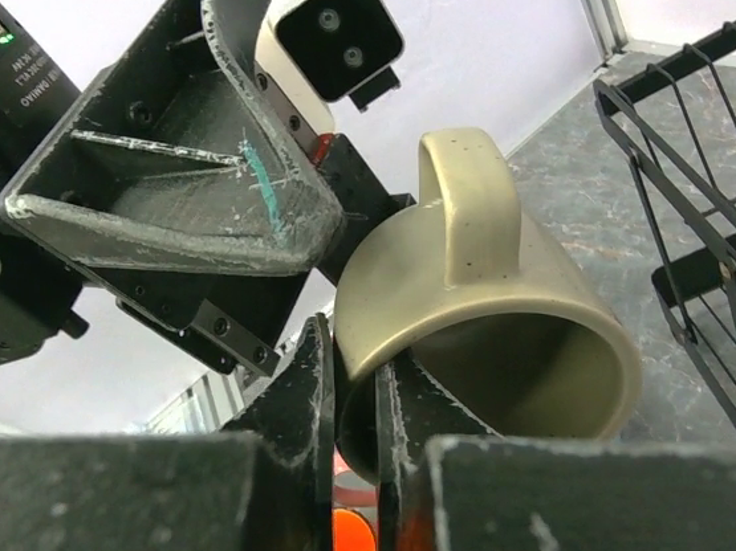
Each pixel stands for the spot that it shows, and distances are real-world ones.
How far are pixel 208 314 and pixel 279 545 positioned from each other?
5.55 inches

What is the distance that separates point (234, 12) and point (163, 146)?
0.051 meters

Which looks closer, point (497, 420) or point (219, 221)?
point (219, 221)

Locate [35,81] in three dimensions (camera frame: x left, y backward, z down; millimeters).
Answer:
(119, -202, -70)

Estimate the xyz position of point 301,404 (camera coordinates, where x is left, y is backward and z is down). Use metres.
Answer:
(0.010, -0.089, 0.020)

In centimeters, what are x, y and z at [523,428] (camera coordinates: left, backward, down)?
(-4.0, -14.7, 3.9)

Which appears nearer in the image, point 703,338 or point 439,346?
point 439,346

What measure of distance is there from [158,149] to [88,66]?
56.7 centimetres

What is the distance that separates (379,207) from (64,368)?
66.3 centimetres

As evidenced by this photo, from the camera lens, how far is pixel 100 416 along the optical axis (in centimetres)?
79.6

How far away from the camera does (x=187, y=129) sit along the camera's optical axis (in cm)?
14.2

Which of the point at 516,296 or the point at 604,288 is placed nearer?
the point at 516,296

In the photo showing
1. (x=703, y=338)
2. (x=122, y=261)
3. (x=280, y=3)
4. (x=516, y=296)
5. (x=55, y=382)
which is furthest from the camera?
(x=55, y=382)

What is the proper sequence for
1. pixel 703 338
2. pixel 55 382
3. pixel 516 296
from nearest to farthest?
pixel 516 296 → pixel 703 338 → pixel 55 382

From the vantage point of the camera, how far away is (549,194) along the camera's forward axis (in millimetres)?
682

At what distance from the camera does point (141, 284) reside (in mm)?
154

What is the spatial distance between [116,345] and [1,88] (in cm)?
62.2

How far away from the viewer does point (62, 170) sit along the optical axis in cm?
13.3

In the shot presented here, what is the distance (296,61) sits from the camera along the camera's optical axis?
0.226 m

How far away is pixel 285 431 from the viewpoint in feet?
0.255

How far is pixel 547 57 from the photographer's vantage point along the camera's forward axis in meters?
0.813

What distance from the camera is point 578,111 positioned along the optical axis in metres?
0.749
